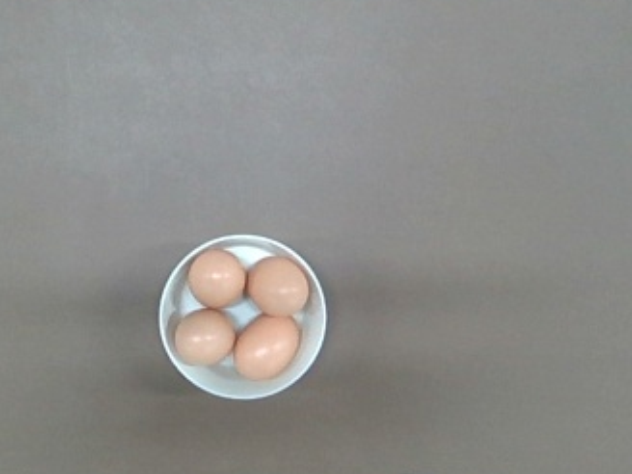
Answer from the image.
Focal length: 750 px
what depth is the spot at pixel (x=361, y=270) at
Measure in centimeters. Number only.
58.9
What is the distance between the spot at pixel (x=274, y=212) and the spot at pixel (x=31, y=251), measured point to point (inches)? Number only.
7.5
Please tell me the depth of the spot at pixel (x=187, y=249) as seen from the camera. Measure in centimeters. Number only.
57.1
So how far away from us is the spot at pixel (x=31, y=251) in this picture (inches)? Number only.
21.9
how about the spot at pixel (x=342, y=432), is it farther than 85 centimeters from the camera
No.
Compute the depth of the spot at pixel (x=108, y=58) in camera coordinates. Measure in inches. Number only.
21.6
